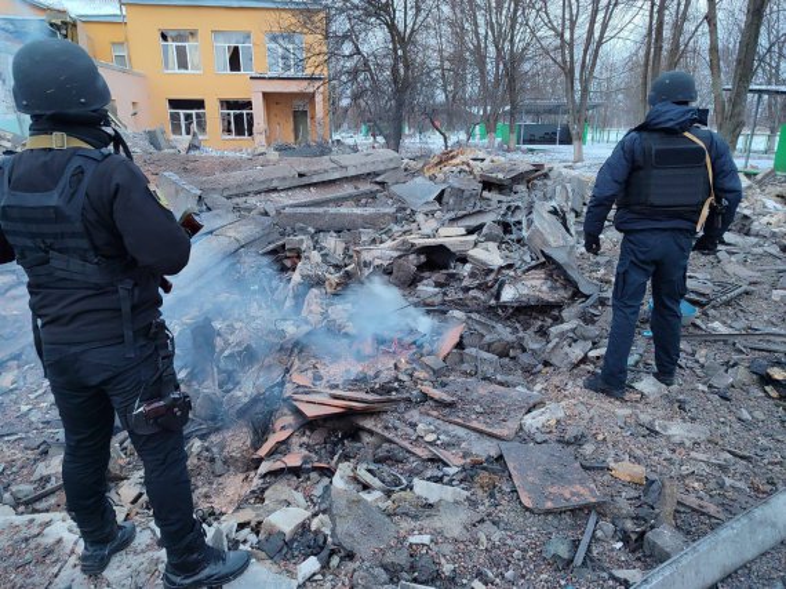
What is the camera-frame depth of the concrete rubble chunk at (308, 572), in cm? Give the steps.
Opposite edges: (296, 581), (321, 562)
Real span across the view ≈ 13.5 cm
Apparent span = √((321 - 296)² + (581 - 562)²) = 31 px
Focal length ≈ 530 px
Distance from the camera = focal length · real span / apparent span = 530 · 13.5 / 31 = 230.8 cm
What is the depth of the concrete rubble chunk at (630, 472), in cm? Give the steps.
Opposite edges: (609, 467), (646, 476)
Real span across the view ≈ 20.9 cm
Apparent span = √((646 - 609)² + (476 - 467)²) = 38 px
Distance from the camera = focal length · real span / apparent span = 530 · 20.9 / 38 = 291.5 cm
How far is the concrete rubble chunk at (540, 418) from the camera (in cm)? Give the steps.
Opposite edges: (522, 429), (564, 409)
Real span across the view ≈ 30.3 cm
Apparent span = √((564 - 522)² + (429 - 409)²) = 47 px
Distance from the camera = focal length · real span / apparent span = 530 · 30.3 / 47 = 341.7 cm
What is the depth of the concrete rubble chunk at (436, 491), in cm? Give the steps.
Opposite edges: (411, 483), (468, 496)
Real span across the view ≈ 30.2 cm
Apparent span = √((468 - 411)² + (496 - 483)²) = 58 px
Distance from the camera = focal length · real span / apparent span = 530 · 30.2 / 58 = 276.0 cm
